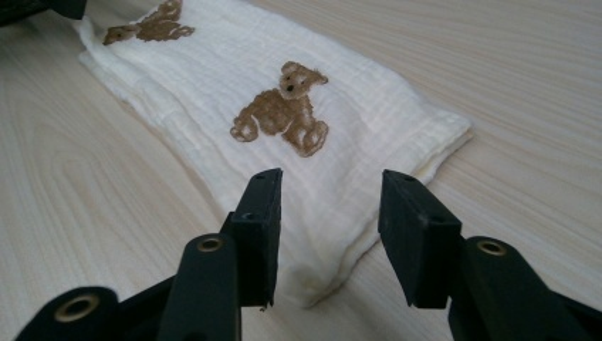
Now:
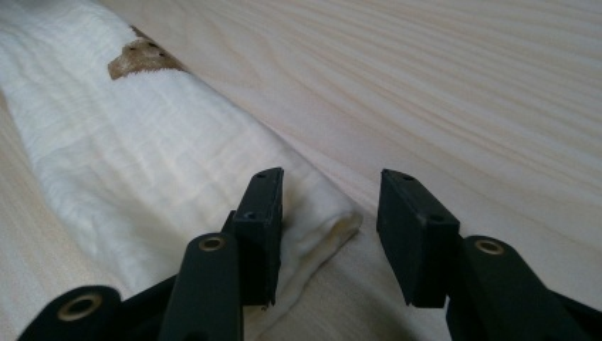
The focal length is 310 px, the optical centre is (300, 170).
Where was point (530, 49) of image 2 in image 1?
[541, 75]
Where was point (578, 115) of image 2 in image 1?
[576, 118]
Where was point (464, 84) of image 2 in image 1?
[495, 95]
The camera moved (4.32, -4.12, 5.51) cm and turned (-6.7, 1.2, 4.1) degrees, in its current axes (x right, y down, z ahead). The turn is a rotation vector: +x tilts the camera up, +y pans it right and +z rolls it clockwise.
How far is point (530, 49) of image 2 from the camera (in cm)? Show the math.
In image 1: (541, 75)
Lens distortion: small
Corrected for the turn = (541, 75) rotated by (6.7, -1.2, -4.1) degrees = (533, 18)
Disparity in y = 18 - 49 = -31 px
Pixels from centre = 18 - 170 = -152 px
Depth = (focal length · move down - pixels from centre · move ahead) / disparity = (310 · (-4.12) - (-152) · 5.51) / (-31) = (-1277.2 - (-837.52)) / (-31) = -439.68 / (-31) = 14.2 cm
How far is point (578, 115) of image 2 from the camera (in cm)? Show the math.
In image 1: (576, 118)
Lens distortion: small
Corrected for the turn = (576, 118) rotated by (6.7, -1.2, -4.1) degrees = (567, 61)
Disparity in y = 61 - 115 = -54 px
Pixels from centre = 61 - 170 = -109 px
Depth = (focal length · move down - pixels from centre · move ahead) / disparity = (310 · (-4.12) - (-109) · 5.51) / (-54) = (-1277.2 - (-600.59)) / (-54) = -676.61 / (-54) = 12.5 cm
